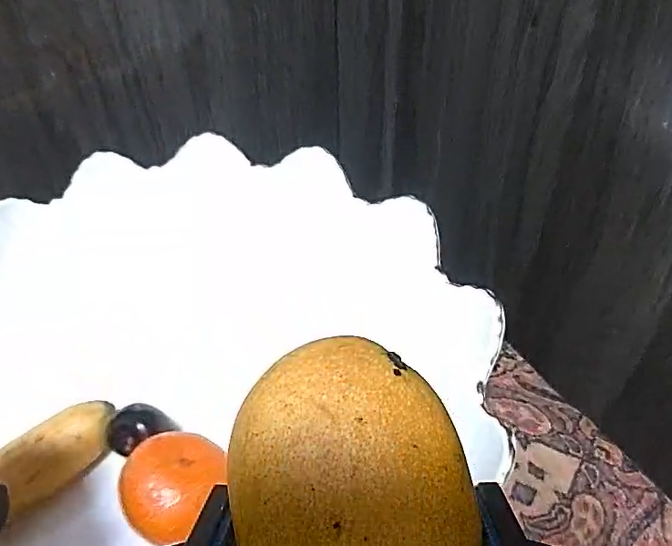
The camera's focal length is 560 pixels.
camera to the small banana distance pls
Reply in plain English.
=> I'd say 20.9 centimetres.
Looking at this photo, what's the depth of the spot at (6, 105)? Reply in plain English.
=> That's 29.7 centimetres.
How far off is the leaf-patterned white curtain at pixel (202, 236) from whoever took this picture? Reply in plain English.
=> There isn't a leaf-patterned white curtain in this view.
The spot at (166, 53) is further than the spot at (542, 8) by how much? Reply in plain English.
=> Around 8.5 centimetres, I think.
